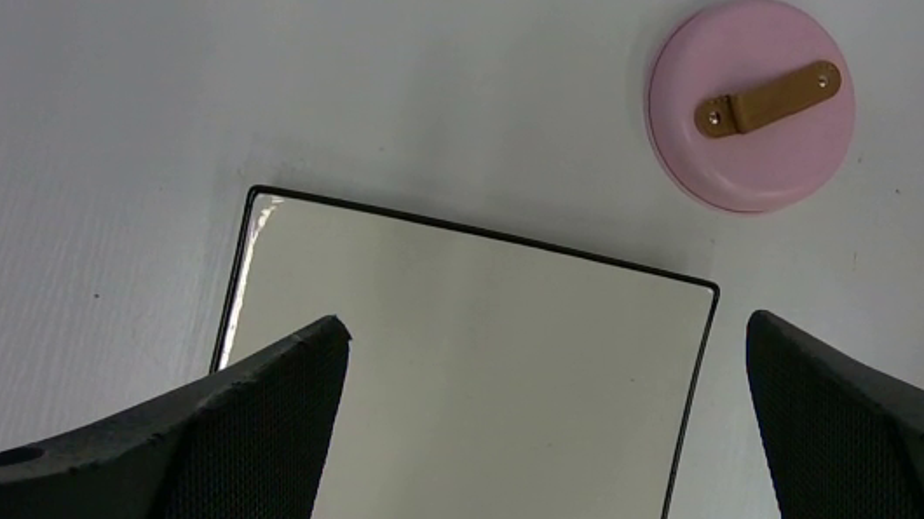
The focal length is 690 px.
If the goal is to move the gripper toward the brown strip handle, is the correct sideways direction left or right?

right

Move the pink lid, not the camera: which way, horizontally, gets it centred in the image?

left

